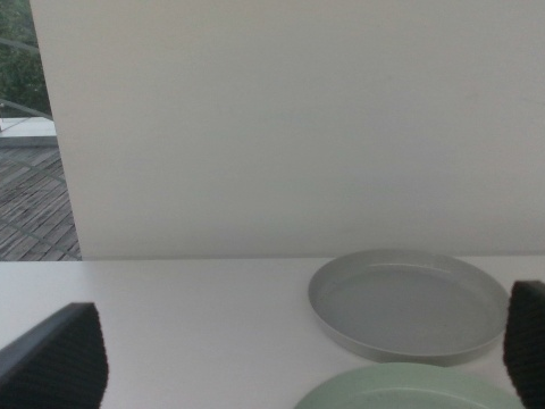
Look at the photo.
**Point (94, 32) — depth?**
55.3 cm.

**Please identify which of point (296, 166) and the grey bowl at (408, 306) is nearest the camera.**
The grey bowl at (408, 306).

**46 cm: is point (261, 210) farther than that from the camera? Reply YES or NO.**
YES.

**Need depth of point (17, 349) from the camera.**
8.7 cm.

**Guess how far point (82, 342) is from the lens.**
9.7 cm.

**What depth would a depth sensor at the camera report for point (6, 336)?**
47.7 cm.

